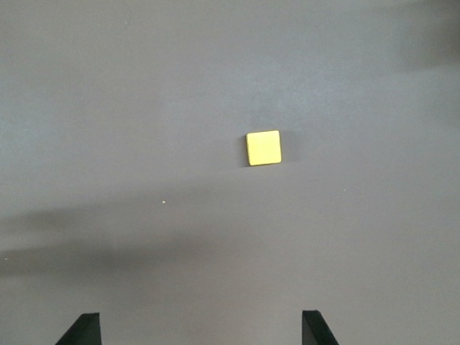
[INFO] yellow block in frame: YES
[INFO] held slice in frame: NO
